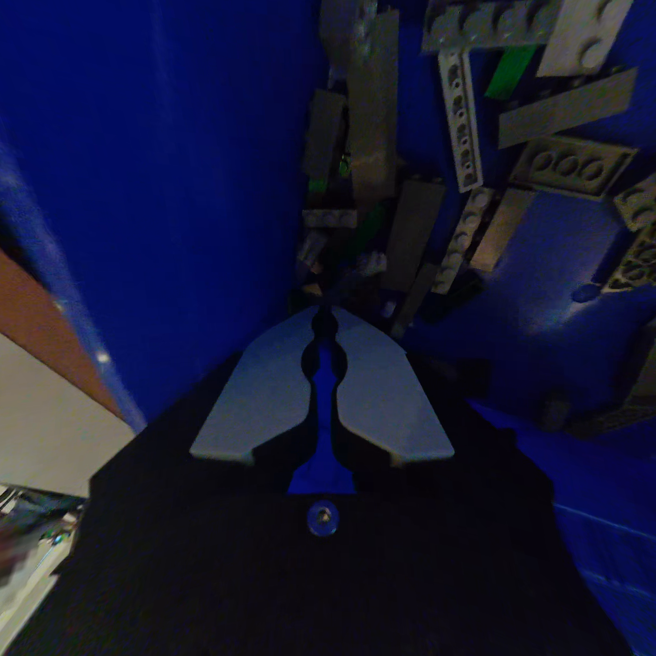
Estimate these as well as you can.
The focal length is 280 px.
Is the surface at column 115, row 339 in front of the surface at column 1, row 355, as seen from the camera?
yes
Is it the case that the surface at column 522, row 163 is closer to the camera than the surface at column 308, row 221?
yes
If I'm looking through this camera, how far away is the surface at column 268, row 104? Give it in m.
0.071
From this vantage point, how far off is the surface at column 297, row 70? Give it in m.
0.077
what depth is the surface at column 424, row 289 at
Give it in m.
0.133
